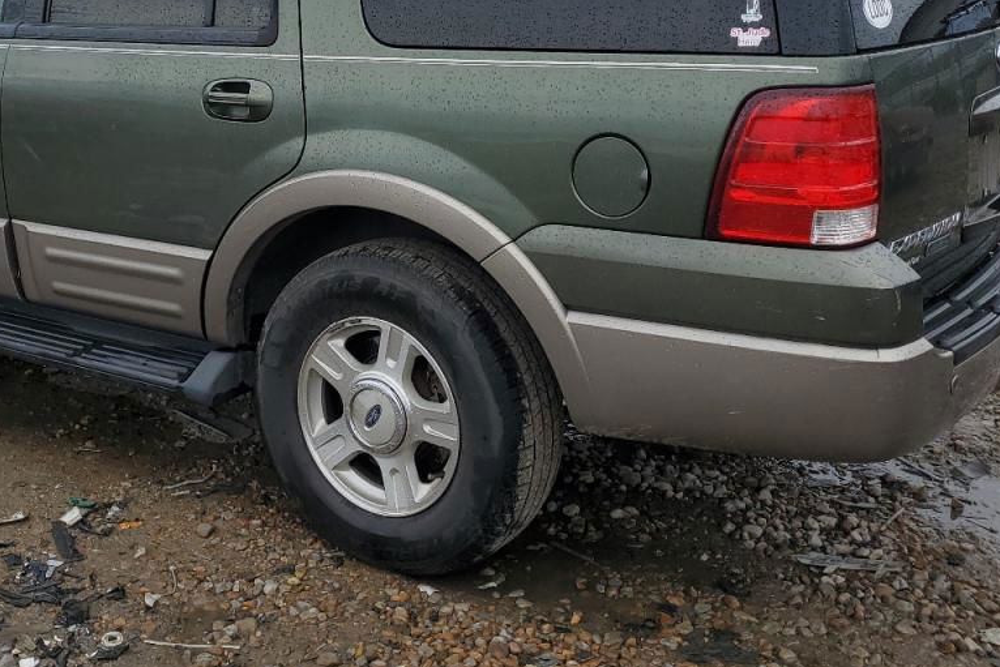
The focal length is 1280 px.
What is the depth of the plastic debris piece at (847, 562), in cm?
334.8
